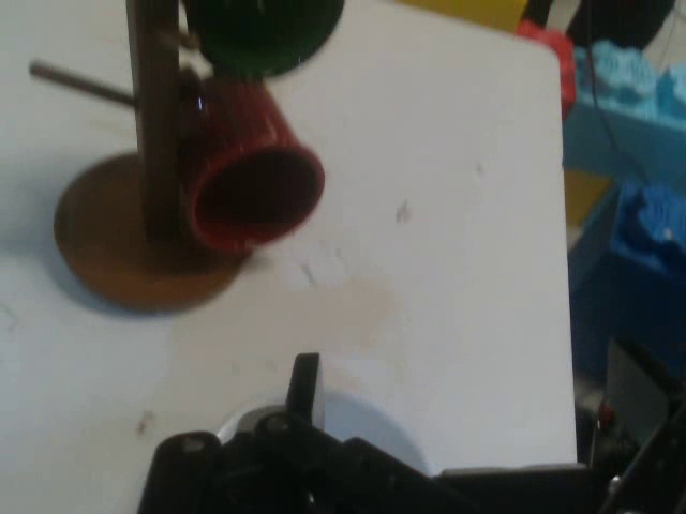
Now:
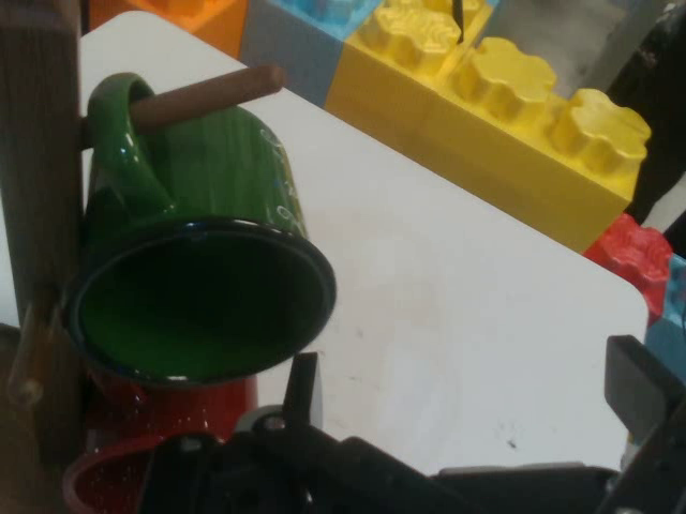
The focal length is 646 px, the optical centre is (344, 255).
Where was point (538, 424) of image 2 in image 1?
[496, 156]
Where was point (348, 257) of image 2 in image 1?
[317, 73]
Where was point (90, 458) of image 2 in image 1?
[205, 174]
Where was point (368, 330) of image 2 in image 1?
[350, 120]
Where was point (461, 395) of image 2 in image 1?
[434, 149]
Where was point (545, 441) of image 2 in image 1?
[504, 166]
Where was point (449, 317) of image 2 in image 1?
[409, 100]
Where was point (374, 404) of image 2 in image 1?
[372, 167]
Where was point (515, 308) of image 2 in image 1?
[457, 84]
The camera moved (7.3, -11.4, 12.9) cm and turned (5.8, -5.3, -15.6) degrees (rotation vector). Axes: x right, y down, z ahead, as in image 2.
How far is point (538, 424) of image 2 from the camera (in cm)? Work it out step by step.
In image 1: (496, 156)
Lens distortion: small
With the camera's turn undone = (496, 156) rotated by (-5.8, 5.3, 15.6) degrees = (571, 273)
Disparity in y = 273 - 424 = -151 px
Pixels from centre = 273 - 255 = 18 px
Depth = (focal length × move down - pixels from centre × move ahead) / disparity = (646 × (-11.4) - 18 × 12.9) / (-151) = (-7364.4 - 232.2) / (-151) = -7596.6 / (-151) = 50.3 cm
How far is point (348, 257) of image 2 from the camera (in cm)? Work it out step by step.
In image 1: (317, 73)
Lens distortion: small
With the camera's turn undone = (317, 73) rotated by (-5.8, 5.3, 15.6) degrees = (416, 148)
Disparity in y = 148 - 257 = -109 px
Pixels from centre = 148 - 255 = -107 px
Depth = (focal length × move down - pixels from centre × move ahead) / disparity = (646 × (-11.4) - (-107) × 12.9) / (-109) = (-7364.4 - (-1380.3)) / (-109) = -5984.1 / (-109) = 54.9 cm
